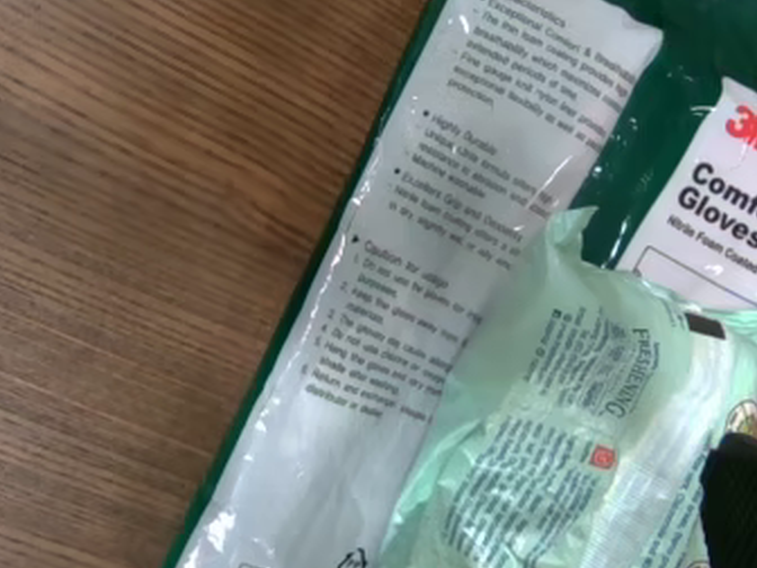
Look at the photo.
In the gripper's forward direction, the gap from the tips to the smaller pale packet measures 5.1 centimetres.
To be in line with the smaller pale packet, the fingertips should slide 5.8 centimetres right.
